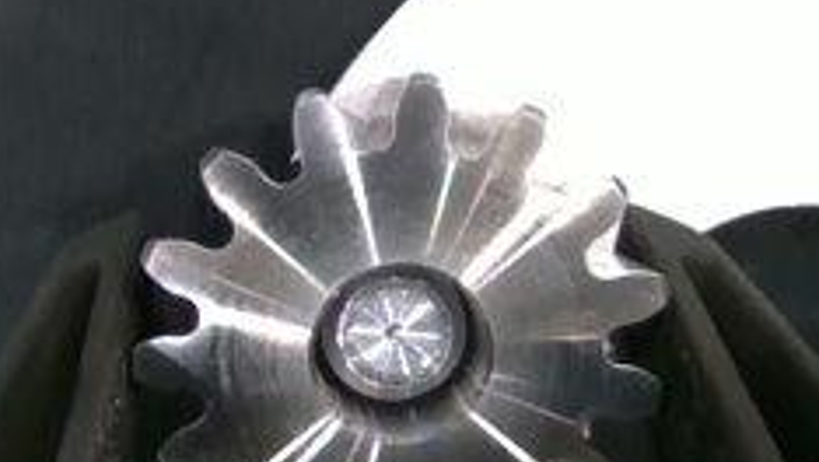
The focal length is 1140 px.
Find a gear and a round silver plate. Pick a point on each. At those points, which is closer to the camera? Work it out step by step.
Gear: pixel (418, 288), depth ≈ 10.2 cm
Round silver plate: pixel (729, 5), depth ≈ 12.8 cm
Compare the depths: 10.2 < 12.8
Closer: gear
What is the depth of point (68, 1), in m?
0.135
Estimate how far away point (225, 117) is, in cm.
13.7
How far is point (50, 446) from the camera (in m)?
0.096
